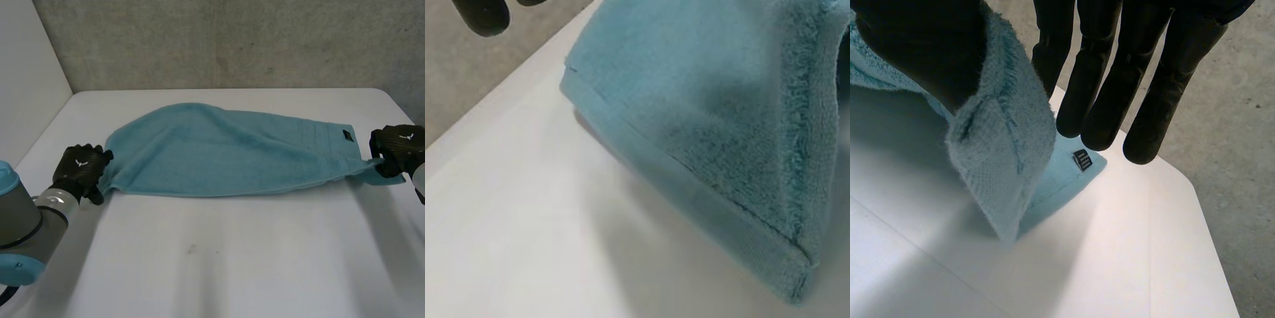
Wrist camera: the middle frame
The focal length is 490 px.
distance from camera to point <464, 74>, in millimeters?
623 mm.
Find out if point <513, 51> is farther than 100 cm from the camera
no
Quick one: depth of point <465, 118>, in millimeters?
617 mm from the camera.
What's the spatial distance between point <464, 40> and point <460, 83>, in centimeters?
Just about 5.4 cm.
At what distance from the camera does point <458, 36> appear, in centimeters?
Around 60.4 cm.
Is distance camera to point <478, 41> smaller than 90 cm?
yes
